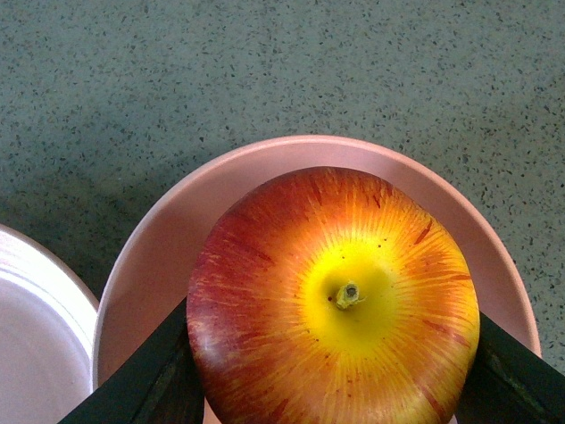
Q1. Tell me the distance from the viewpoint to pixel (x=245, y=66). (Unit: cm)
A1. 19.5 centimetres

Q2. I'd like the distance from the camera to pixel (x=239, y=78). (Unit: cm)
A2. 19.2 centimetres

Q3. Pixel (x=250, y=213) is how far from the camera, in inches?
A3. 3.0 inches

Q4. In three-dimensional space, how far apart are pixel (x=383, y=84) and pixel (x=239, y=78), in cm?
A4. 7.8 centimetres

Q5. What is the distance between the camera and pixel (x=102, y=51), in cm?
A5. 19.3 centimetres

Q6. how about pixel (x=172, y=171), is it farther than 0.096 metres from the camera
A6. Yes

